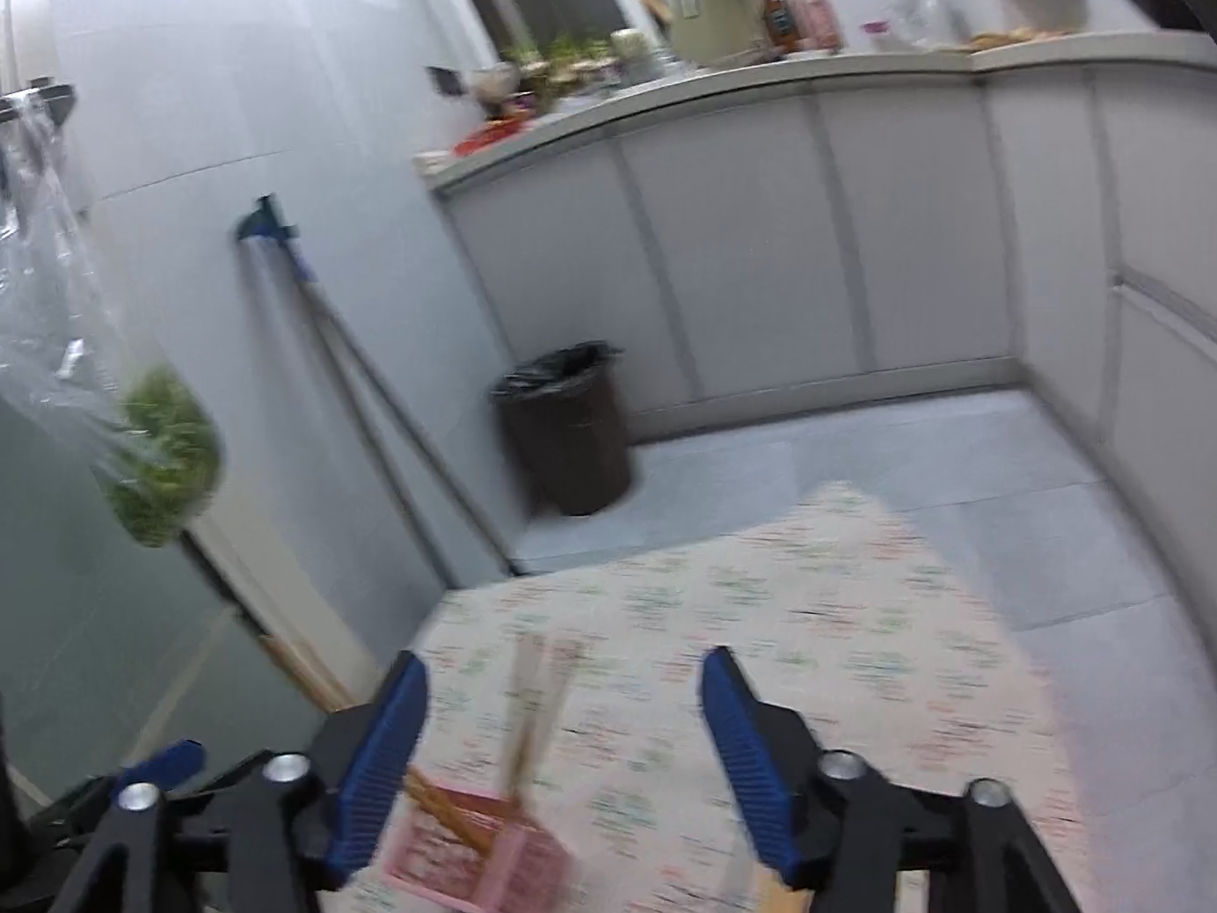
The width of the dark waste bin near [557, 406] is two hundred thirty-five millimetres.
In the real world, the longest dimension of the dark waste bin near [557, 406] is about three hundred sixty-six millimetres.
